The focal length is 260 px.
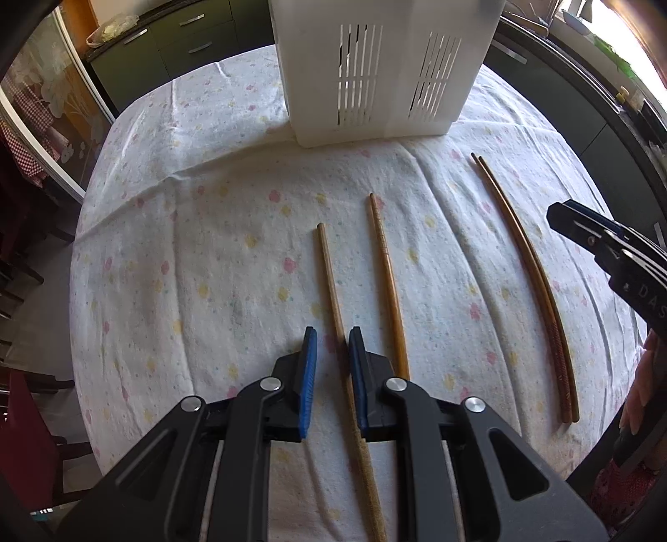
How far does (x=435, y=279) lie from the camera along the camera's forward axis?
141 mm

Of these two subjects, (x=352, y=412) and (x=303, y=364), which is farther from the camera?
(x=352, y=412)

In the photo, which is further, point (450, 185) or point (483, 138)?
point (483, 138)

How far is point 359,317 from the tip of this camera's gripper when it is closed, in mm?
19

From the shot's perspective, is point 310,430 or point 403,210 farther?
point 403,210

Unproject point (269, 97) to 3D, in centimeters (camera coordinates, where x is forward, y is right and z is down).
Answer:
(20.1, -5.9, -17.0)

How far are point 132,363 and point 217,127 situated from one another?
0.663 ft

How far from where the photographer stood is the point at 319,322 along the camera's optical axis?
5.24 inches

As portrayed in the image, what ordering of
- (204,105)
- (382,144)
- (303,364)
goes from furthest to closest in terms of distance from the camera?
(204,105)
(382,144)
(303,364)

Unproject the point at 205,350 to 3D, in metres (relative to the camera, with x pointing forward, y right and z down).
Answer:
(0.126, -0.070, 0.043)

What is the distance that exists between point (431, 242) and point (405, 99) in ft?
0.33

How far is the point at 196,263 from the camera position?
144mm

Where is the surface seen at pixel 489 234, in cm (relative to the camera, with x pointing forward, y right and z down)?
(15.1, 10.9, -2.7)

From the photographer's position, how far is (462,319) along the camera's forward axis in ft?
0.44

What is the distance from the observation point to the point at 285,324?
0.435 feet

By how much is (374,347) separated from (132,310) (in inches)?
6.15

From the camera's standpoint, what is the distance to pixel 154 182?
0.549ft

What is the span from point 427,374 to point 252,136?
0.21 metres

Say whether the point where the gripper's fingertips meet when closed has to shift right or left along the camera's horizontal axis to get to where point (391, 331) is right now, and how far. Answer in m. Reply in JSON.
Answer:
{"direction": "right", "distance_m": 0.032}

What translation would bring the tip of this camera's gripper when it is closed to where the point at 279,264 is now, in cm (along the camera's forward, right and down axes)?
(1.3, -2.9, -4.0)

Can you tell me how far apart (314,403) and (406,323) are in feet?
0.21

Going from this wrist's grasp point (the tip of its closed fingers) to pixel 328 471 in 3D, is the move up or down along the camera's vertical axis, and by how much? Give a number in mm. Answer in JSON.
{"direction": "down", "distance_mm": 69}

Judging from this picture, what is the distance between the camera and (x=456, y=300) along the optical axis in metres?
0.14

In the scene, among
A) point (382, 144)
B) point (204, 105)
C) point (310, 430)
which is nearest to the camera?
point (310, 430)

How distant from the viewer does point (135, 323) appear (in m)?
0.13

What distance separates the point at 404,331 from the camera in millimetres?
131

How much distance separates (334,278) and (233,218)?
0.249ft
